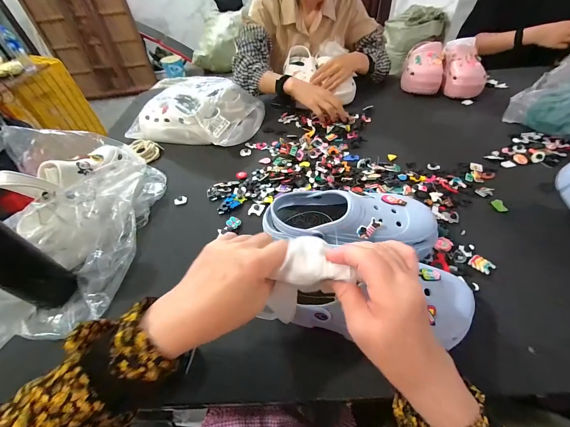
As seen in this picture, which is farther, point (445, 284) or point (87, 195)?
point (87, 195)

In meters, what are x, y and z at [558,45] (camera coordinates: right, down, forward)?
(0.996, -0.613, 0.920)

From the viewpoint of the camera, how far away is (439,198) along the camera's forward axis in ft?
1.656

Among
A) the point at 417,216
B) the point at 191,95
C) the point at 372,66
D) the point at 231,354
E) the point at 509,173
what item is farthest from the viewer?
the point at 372,66

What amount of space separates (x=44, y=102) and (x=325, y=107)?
233.8 cm

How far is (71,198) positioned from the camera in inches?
18.15

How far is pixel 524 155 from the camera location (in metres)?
0.591

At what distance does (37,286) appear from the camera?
1.298 feet

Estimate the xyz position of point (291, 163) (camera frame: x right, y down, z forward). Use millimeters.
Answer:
(17, -121, 606)

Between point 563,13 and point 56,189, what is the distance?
1.764 meters

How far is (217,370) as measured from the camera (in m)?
0.395

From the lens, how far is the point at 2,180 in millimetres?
399

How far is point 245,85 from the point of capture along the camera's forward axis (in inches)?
30.47

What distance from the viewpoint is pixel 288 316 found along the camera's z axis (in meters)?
0.298

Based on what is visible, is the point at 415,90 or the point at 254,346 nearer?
the point at 254,346

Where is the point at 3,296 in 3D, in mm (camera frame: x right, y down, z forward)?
(-428, 127, 385)

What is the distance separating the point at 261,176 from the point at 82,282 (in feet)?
1.280

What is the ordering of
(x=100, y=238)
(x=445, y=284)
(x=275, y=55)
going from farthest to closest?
(x=275, y=55) > (x=100, y=238) > (x=445, y=284)

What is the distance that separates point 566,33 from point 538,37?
73mm

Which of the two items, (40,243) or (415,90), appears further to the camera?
(415,90)

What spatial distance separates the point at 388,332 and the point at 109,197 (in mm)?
535

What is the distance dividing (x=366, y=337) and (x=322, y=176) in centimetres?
41.9

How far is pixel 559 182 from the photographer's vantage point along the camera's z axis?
39.3 centimetres
